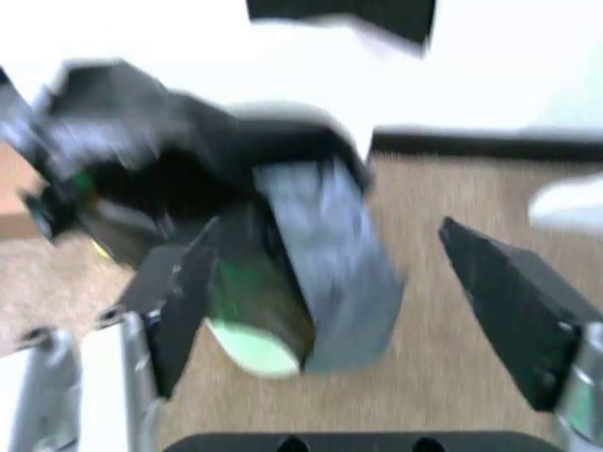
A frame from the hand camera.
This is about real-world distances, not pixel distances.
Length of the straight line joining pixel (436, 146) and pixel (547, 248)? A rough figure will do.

228 mm

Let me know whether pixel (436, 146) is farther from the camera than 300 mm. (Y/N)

Y

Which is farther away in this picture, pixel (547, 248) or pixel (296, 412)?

pixel (547, 248)

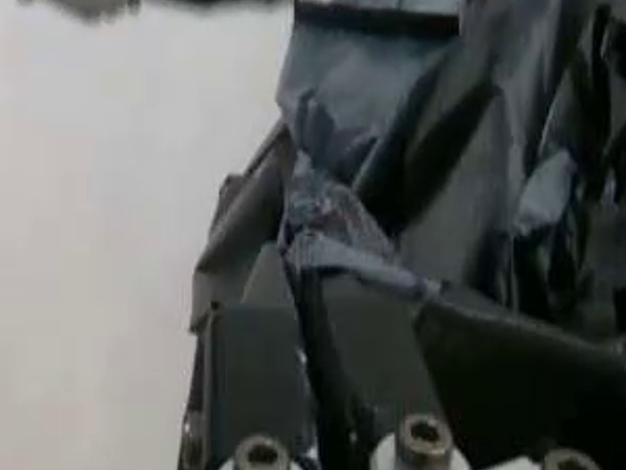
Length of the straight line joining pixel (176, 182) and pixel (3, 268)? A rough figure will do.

225 mm

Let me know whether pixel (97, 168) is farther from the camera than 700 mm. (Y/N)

N

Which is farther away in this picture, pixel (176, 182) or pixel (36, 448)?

pixel (36, 448)

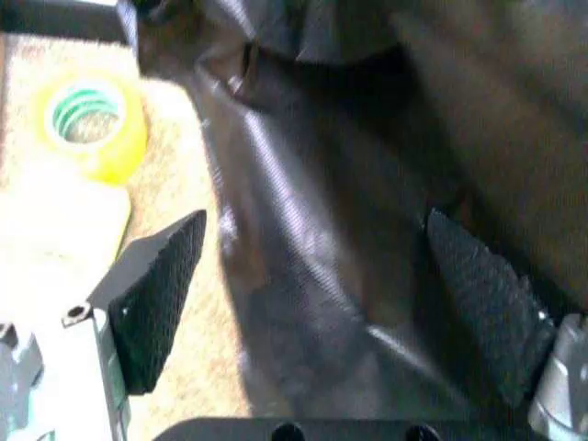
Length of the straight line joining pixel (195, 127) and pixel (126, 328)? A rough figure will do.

400 mm

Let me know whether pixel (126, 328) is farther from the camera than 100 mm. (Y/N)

N

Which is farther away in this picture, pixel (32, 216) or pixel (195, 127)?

pixel (195, 127)

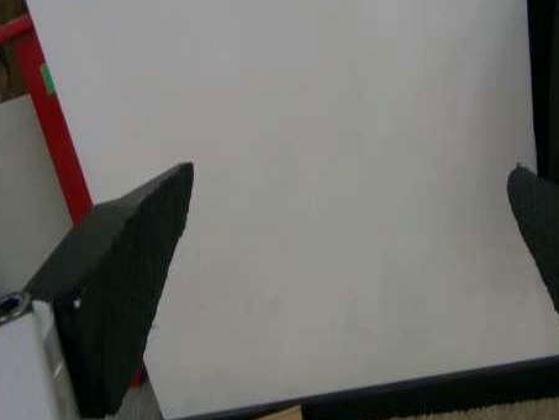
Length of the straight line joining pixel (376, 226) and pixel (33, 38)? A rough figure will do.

641 mm

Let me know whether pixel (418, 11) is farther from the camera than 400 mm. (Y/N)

Y

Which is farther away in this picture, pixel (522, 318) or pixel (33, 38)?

pixel (33, 38)

